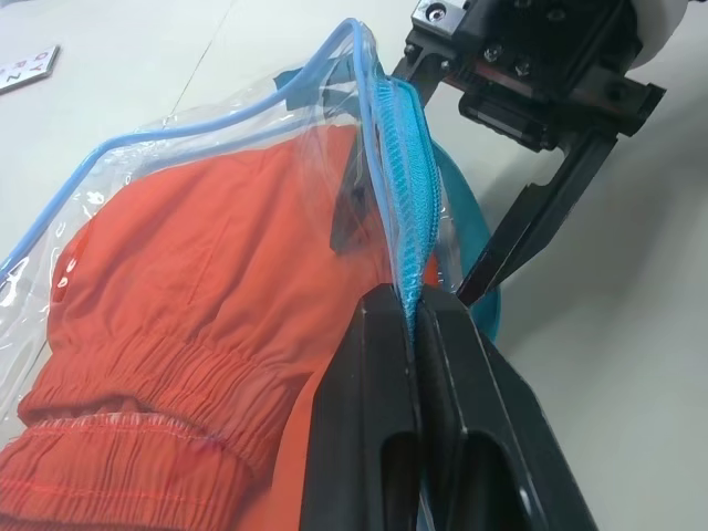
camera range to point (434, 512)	6.3 cm.
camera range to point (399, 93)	11.8 cm.
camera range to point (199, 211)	19.4 cm.
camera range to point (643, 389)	14.3 cm.
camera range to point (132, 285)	17.7 cm.
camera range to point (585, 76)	12.8 cm.
